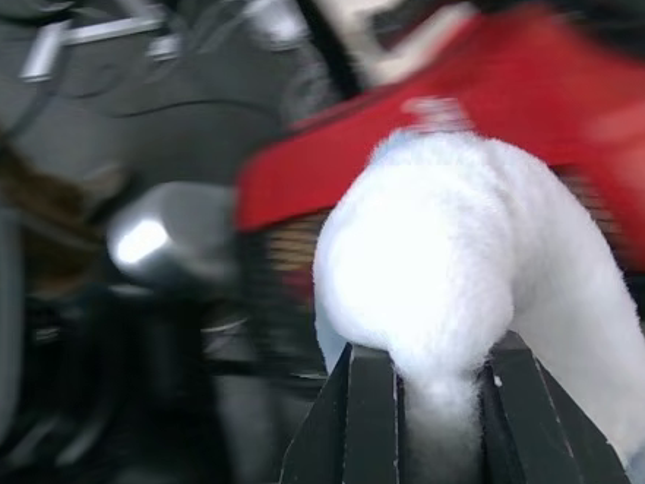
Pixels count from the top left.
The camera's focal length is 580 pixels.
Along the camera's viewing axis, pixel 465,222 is 8.3 cm out.
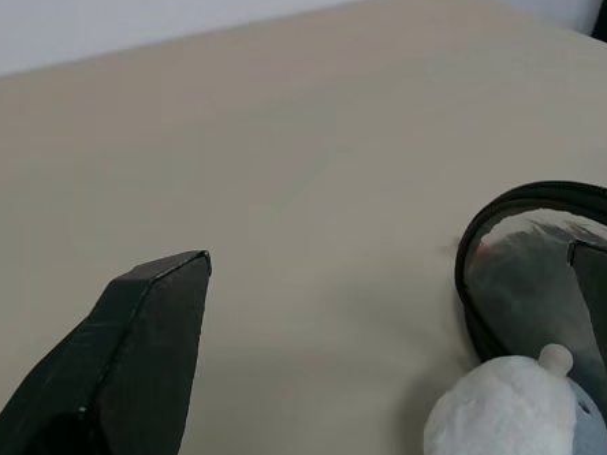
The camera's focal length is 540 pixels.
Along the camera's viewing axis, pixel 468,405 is 20.5 cm out.
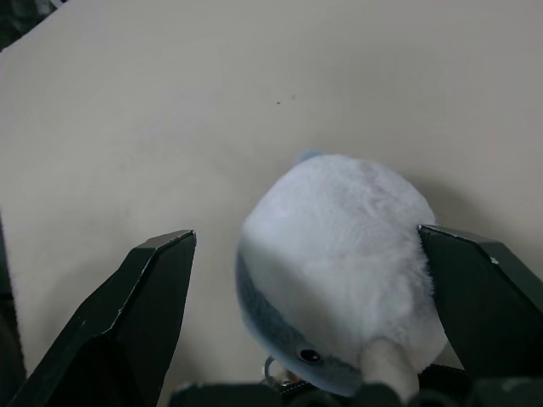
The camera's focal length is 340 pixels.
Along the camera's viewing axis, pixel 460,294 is 8.1 cm out.
